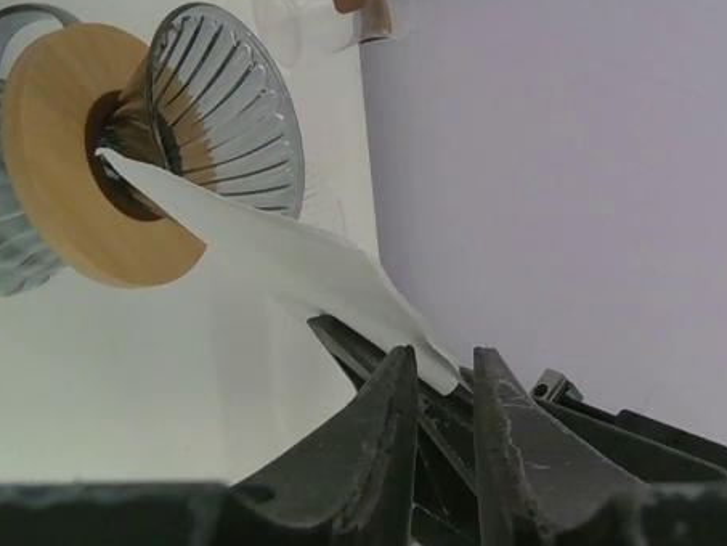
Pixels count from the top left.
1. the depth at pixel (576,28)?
826 mm
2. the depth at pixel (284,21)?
721 mm
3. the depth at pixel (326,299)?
192 mm
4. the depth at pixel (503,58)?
863 mm
